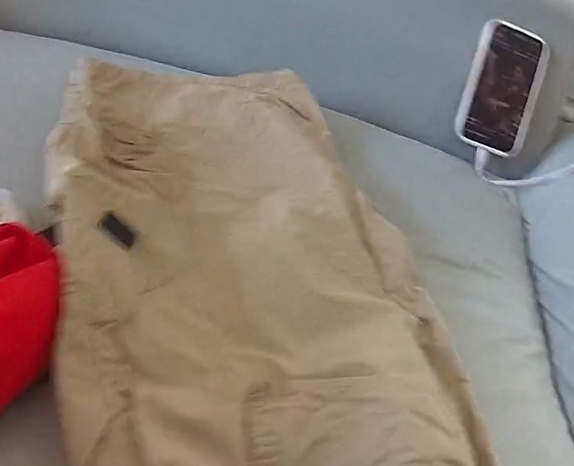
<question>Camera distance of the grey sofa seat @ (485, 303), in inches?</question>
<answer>20.1 inches</answer>
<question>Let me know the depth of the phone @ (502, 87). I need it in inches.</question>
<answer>27.1 inches</answer>
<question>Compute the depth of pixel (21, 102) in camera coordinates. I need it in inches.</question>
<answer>20.5 inches</answer>
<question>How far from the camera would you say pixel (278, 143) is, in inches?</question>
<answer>20.3 inches</answer>
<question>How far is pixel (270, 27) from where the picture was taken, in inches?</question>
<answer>27.0 inches</answer>
